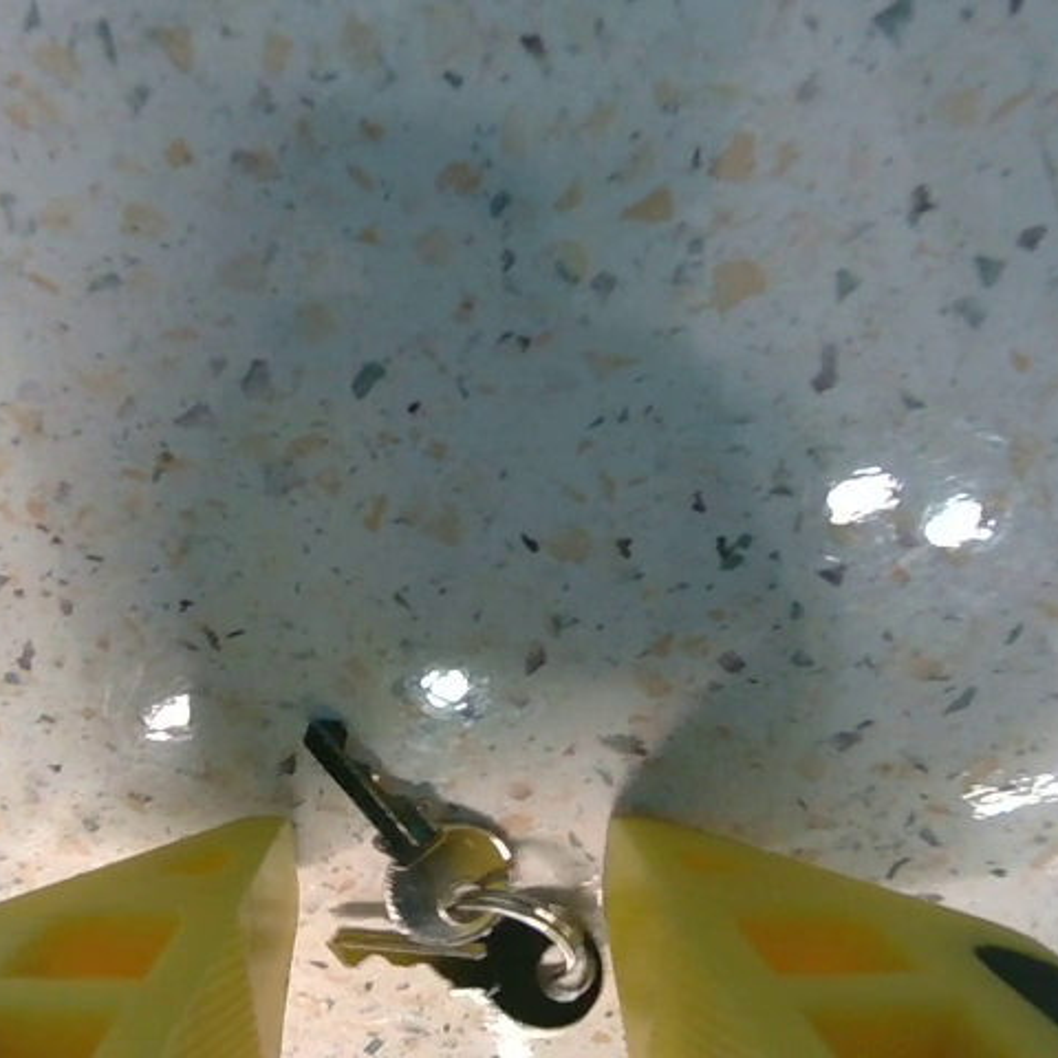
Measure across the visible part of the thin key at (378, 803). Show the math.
Real size ~ 1.9 cm
Edge pixels: (308, 726), (423, 852)
Apparent size = sqrt((423 - 308)**2 + (852 - 726)**2) = 171 px
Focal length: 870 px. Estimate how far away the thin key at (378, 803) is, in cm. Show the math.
Distance from the camera = focal length * real size / apparent size = 870 * 1.9 / 171 = 9.7 cm
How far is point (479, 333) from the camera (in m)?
0.069
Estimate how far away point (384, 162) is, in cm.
6.4
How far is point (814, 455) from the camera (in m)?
0.071
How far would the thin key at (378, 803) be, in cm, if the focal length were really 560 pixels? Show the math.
Distance from the camera = focal length * real size / apparent size = 560 * 1.9 / 171 = 6.2 cm
